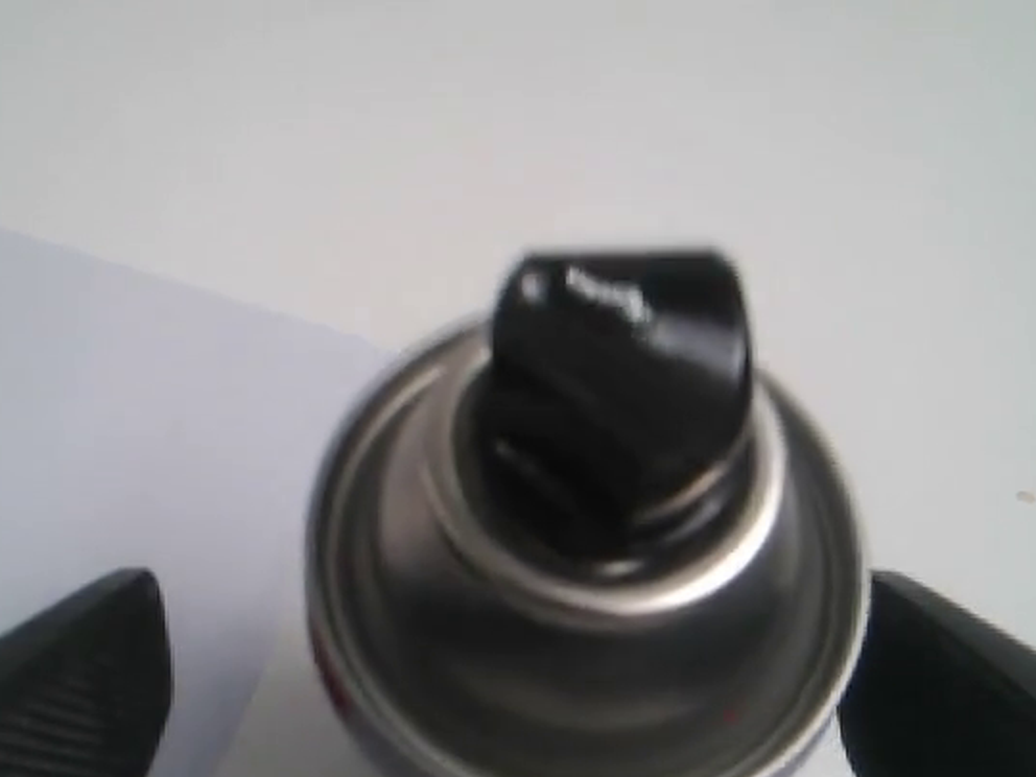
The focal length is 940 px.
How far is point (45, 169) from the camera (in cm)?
30.2
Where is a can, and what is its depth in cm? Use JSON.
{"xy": [584, 672], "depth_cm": 8.4}
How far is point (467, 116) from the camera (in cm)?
31.8
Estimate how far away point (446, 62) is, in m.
0.33
